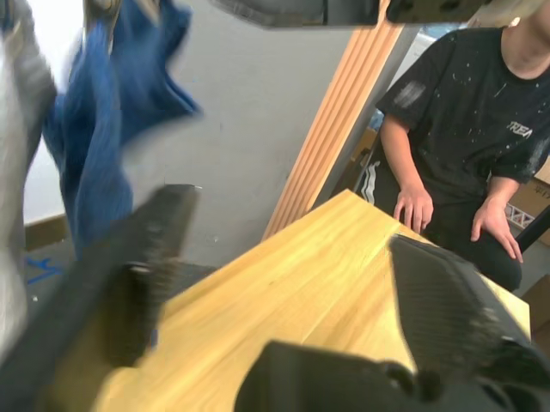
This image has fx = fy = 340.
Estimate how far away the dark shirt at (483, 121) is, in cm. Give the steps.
True size: about 43.7 cm
Opposite edges: (435, 41), (519, 182)
Size in the image = sqrt((519 - 435)^2 + (182 - 41)^2) = 164 px
Depth = focal length * true size / size in the image = 340 * 43.7 / 164 = 90.6 cm
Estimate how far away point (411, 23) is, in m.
0.13
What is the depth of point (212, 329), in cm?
28.2
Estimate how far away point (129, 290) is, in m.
0.07
